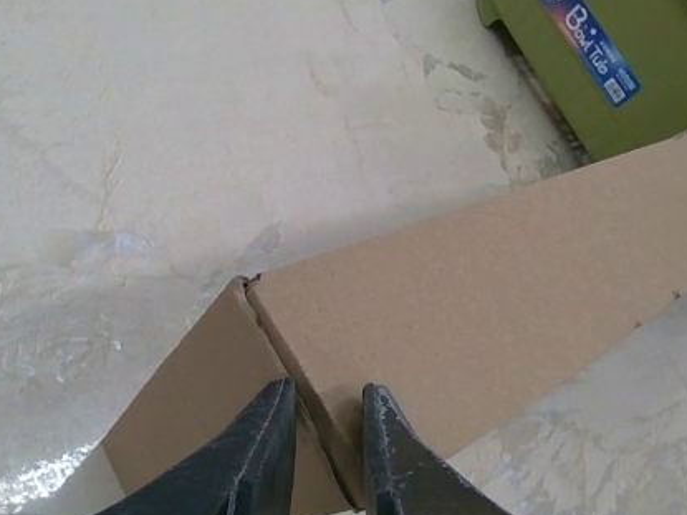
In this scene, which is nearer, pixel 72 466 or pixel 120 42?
pixel 72 466

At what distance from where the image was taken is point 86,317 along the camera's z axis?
1.028 feet

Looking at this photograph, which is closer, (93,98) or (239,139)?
(93,98)

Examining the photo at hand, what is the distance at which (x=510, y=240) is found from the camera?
20.1cm

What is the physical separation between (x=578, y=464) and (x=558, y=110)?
0.333m

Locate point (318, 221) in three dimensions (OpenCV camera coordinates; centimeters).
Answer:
(-1.5, -2.2, 40.9)

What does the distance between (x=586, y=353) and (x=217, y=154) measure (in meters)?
0.266

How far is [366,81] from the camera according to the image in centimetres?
48.8

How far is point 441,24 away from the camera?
570 millimetres

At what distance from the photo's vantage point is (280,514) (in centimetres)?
10.1

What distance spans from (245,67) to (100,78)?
0.321ft

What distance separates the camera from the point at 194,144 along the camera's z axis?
38.9cm

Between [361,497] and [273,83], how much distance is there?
349mm

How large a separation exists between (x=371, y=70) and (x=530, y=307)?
34.5cm

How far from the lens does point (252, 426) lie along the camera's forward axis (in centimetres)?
11.3

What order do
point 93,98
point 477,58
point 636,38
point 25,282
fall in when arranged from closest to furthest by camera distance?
1. point 25,282
2. point 93,98
3. point 636,38
4. point 477,58

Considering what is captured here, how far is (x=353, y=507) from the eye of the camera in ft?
0.467

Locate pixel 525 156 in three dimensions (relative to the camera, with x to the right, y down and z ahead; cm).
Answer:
(15.4, -8.5, 54.6)

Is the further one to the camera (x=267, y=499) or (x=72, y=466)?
(x=72, y=466)

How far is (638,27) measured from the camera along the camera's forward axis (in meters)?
0.482

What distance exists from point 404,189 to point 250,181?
4.61 inches

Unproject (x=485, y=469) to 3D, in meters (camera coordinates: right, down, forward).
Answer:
(0.087, 0.130, 0.385)

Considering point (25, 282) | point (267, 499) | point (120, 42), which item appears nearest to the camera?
point (267, 499)
